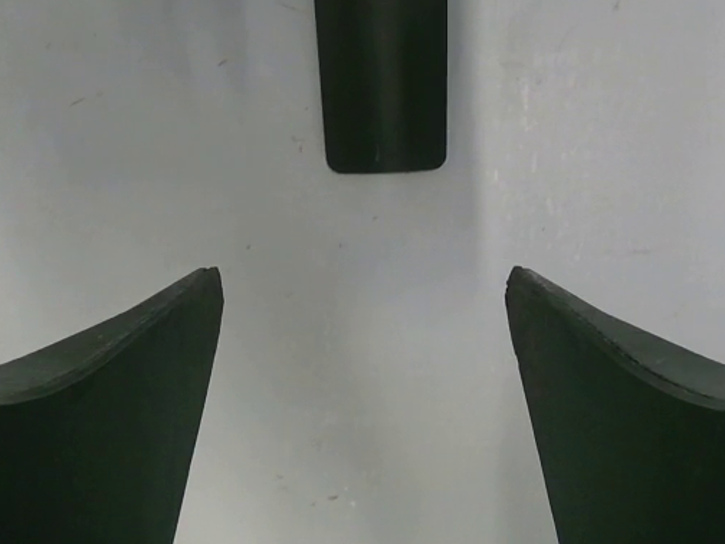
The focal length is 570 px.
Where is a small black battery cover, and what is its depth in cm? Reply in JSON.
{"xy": [381, 28], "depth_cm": 15.6}
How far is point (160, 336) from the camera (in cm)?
10.6
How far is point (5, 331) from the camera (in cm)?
20.8
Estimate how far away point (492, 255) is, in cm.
19.0
